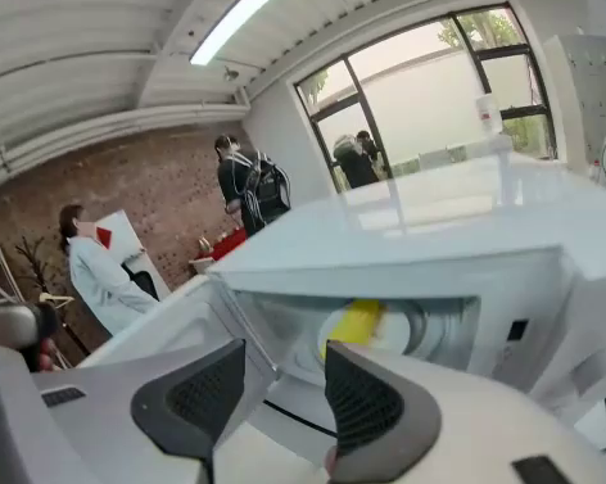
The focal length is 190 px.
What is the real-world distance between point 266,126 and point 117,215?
276.2 cm

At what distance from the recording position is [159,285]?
1.43m

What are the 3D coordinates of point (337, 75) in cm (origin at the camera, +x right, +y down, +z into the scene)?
(56.9, -258.5, 248.9)

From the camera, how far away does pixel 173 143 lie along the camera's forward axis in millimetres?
2237

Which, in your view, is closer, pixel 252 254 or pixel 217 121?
pixel 252 254

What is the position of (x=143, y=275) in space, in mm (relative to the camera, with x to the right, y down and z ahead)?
(-1201, 248, 1178)

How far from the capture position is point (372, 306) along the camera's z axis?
1.156ft

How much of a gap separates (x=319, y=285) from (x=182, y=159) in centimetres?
301.6

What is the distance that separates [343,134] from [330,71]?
1.04 metres

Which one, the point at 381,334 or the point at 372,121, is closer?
the point at 381,334

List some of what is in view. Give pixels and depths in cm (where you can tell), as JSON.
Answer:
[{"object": "corn", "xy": [361, 322]}, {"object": "round plate", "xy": [414, 330], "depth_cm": 28.0}]

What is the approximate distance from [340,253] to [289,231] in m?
0.13

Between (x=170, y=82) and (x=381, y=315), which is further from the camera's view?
(x=170, y=82)

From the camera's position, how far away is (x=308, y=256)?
0.585 feet

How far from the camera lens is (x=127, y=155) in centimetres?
173.8

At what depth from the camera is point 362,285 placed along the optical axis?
0.450ft

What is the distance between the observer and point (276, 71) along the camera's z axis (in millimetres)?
2453

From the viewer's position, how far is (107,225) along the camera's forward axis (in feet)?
3.65
